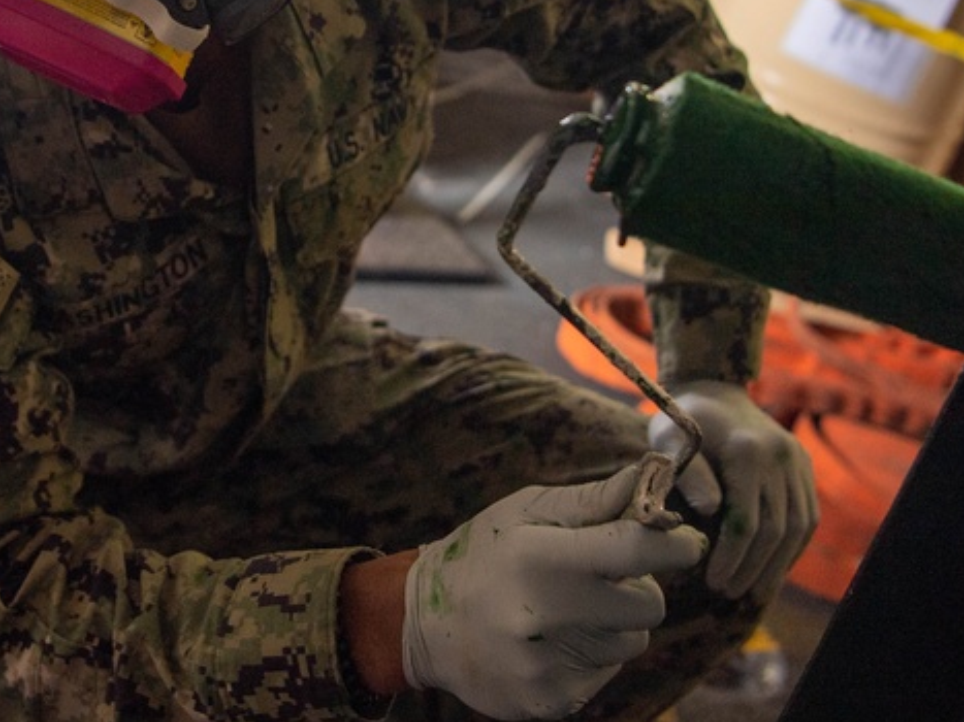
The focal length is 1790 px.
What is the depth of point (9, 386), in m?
0.895
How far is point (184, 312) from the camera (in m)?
1.030
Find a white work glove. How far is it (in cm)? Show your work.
Position in the image: (539, 599)
Opposite edges: (405, 673), (688, 527)
Apparent span = √((688 - 405)² + (673 - 527)²) = 318 px
True span ≈ 13.9 cm
Distance from the camera = focal length · true span / apparent span = 1790 · 13.9 / 318 = 78.2 cm
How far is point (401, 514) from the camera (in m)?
1.084
